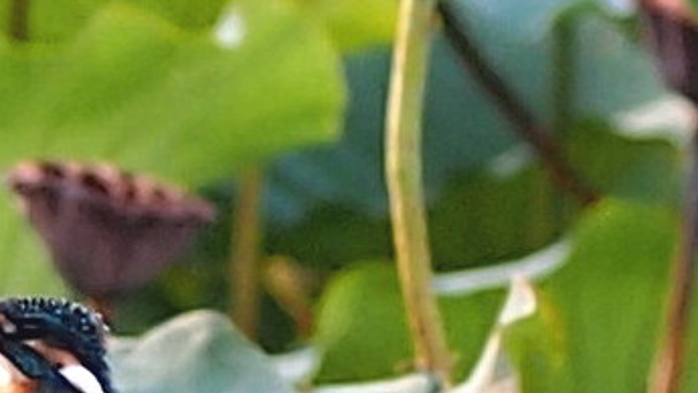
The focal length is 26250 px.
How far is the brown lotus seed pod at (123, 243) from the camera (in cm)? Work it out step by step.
Edge pixels: (24, 215), (214, 215)
Physical size: about 6.0 cm
Size in the image = 214 - 24 = 190 px
Distance from the camera = focal length * physical size / size in the image = 26250 * 6.0 / 190 = 828.9 cm
